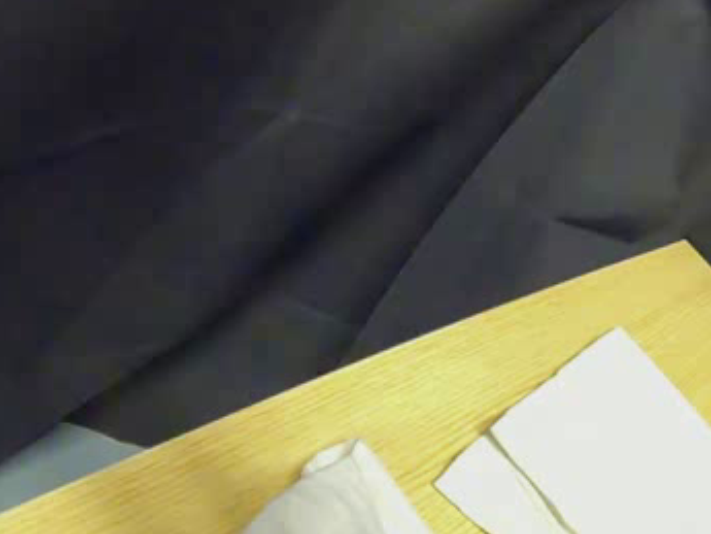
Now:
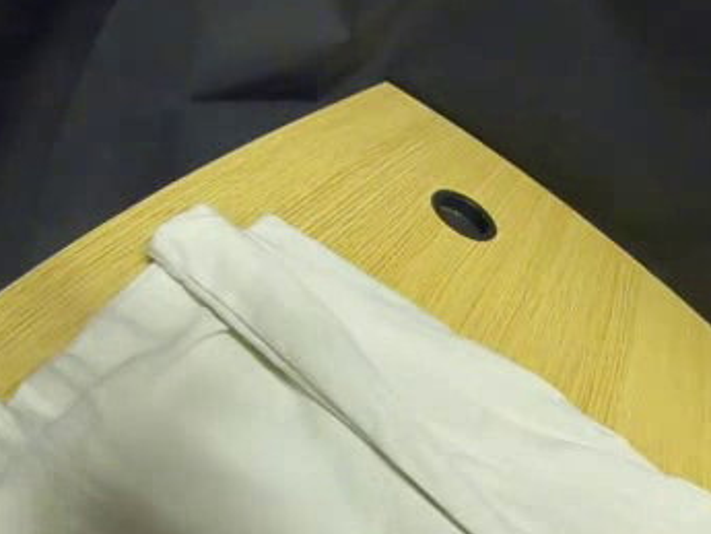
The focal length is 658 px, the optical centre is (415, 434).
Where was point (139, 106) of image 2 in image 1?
[507, 209]
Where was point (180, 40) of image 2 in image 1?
[557, 167]
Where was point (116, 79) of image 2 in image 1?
[496, 182]
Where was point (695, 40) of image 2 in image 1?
out of view
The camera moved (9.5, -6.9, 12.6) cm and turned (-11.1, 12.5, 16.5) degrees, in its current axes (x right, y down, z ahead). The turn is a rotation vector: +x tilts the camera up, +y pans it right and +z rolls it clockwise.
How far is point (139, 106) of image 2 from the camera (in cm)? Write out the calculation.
Match in image 1: (507, 209)
Lens distortion: too large to triangulate
Estimated depth ~ 44.5 cm
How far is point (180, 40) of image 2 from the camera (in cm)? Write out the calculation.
Match in image 1: (557, 167)
Lens distortion: too large to triangulate
Estimated depth ~ 40.7 cm
